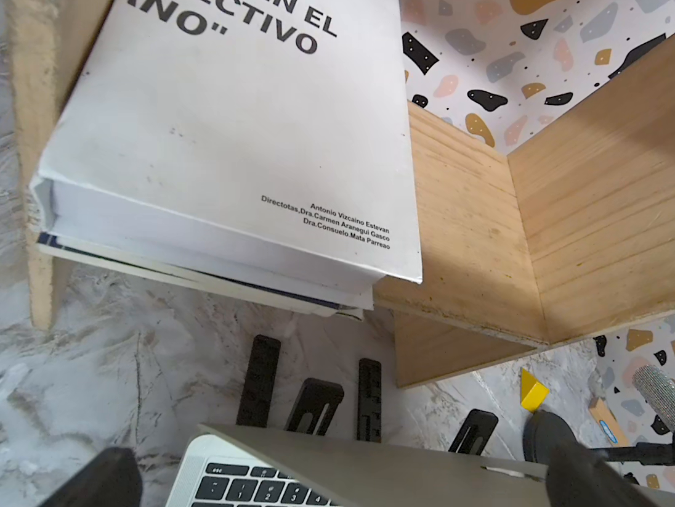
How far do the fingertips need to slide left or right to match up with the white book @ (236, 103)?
left 48 mm
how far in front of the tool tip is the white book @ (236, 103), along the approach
122 mm
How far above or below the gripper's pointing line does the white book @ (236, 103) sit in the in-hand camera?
up 54 mm
